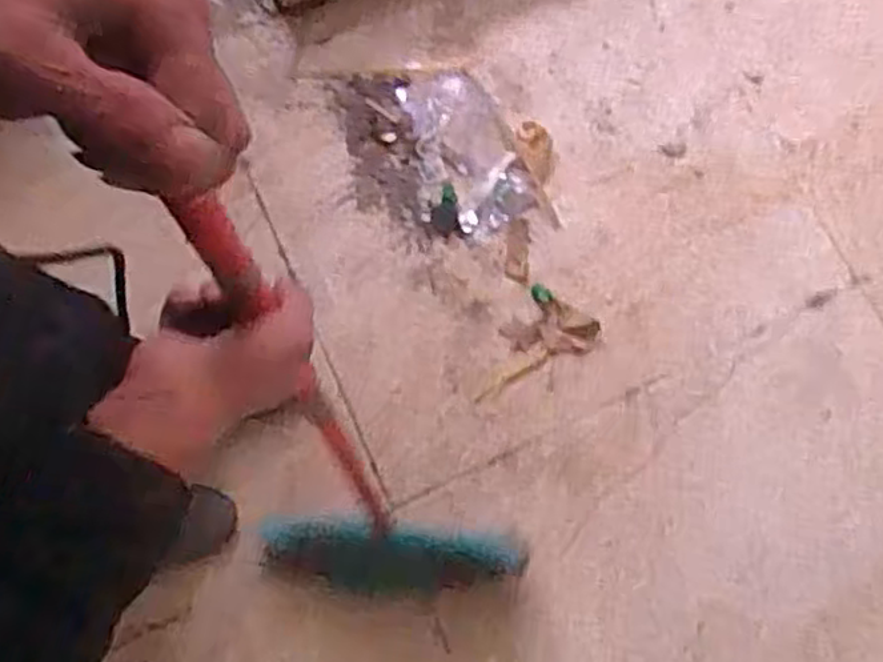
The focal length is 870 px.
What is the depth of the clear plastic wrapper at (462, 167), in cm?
140.1
